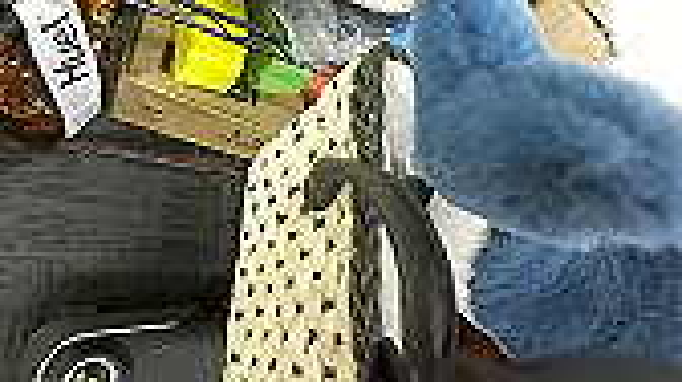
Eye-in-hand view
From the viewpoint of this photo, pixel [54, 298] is 68 cm away.
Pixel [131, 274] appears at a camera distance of 76 cm.
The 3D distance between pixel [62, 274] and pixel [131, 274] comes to 12 cm.
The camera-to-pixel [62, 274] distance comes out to 69 cm.
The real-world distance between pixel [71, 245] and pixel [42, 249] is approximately 4 cm.
